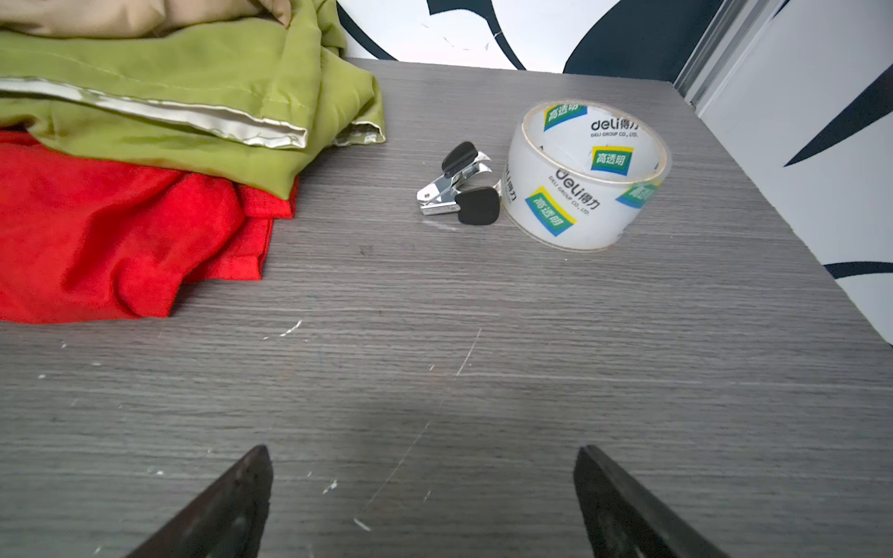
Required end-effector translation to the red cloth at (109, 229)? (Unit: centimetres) left 15.6 centimeters, up 3.9 centimeters, forward 9.0 centimeters
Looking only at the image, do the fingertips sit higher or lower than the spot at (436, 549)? higher
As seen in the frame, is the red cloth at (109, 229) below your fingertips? no
